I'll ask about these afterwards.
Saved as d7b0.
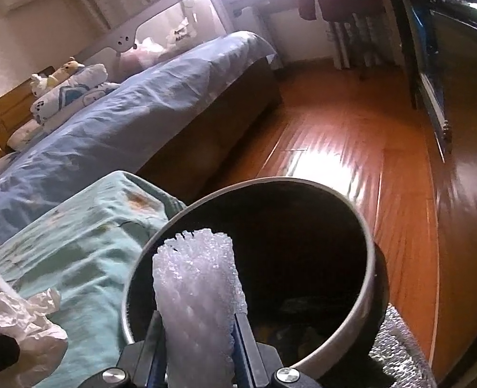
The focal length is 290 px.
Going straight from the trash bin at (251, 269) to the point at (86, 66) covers 196.5 cm.
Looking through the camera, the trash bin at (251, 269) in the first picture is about 31.2 cm away.
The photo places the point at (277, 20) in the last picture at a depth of 215.9 cm.
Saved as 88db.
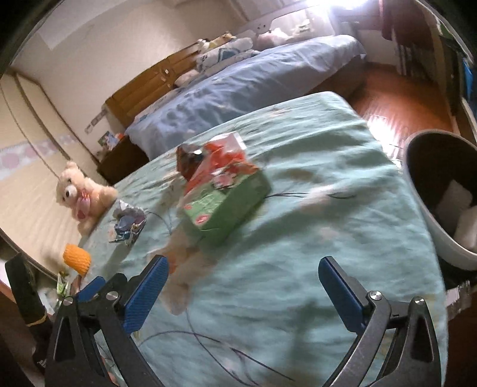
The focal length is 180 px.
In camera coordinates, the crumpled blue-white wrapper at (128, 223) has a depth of 25.3 cm.
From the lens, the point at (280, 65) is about 58.8 cm away.
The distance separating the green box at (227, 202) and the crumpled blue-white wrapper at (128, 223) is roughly 19.0 cm.
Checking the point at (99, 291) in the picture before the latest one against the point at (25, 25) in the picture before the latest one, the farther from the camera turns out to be the point at (25, 25) in the picture before the latest one.
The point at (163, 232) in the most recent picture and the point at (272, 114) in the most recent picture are 26.8 cm apart.
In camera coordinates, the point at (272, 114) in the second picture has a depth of 30.5 cm.
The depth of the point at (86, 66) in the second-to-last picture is 168.8 cm.
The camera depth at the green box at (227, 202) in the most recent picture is 16.9 cm.
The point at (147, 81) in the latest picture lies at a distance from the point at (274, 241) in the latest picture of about 260.7 cm.
